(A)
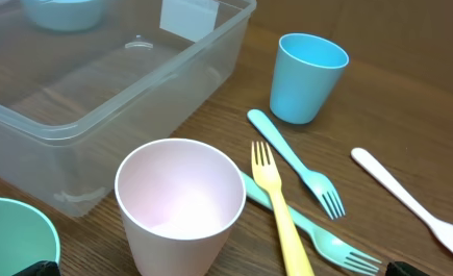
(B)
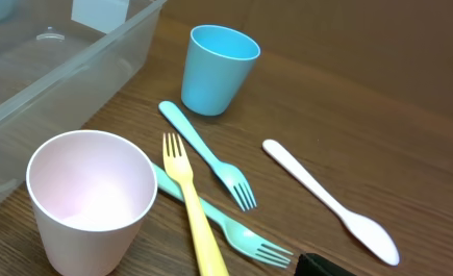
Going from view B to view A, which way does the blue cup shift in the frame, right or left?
right
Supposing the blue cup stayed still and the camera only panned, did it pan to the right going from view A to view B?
yes
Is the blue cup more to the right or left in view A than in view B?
right
